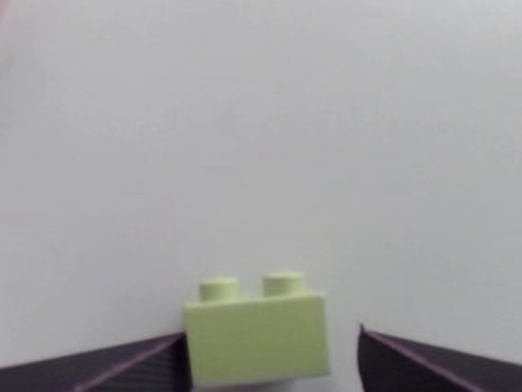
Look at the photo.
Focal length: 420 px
Compute the real length of the lime-green two-stud plastic brick at pixel <256, 328>. (in inches)
1.2 inches
